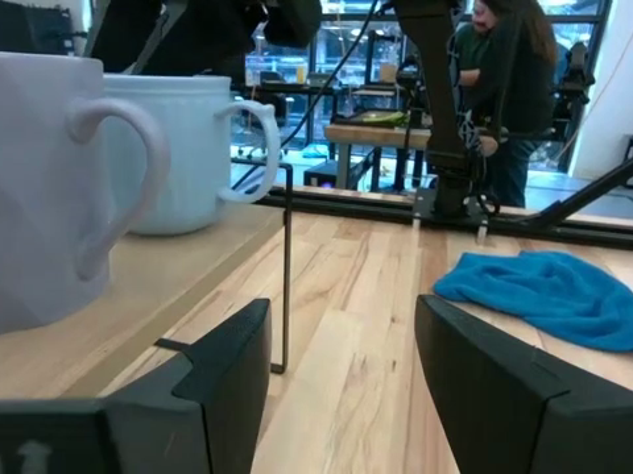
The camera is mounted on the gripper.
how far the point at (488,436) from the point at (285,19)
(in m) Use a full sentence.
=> Measured point to point, the point at (488,436) and the point at (285,19) are 0.248 metres apart.
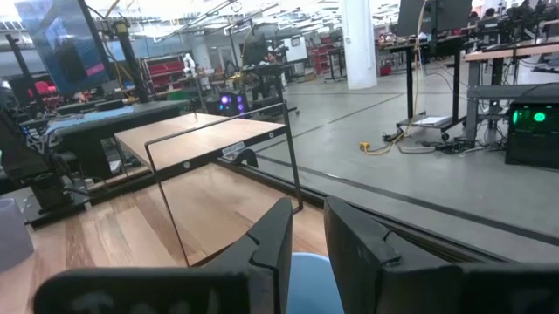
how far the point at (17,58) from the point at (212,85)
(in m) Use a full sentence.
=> Measured point to point, the point at (17,58) and the point at (212,85) are 2.464 metres apart.
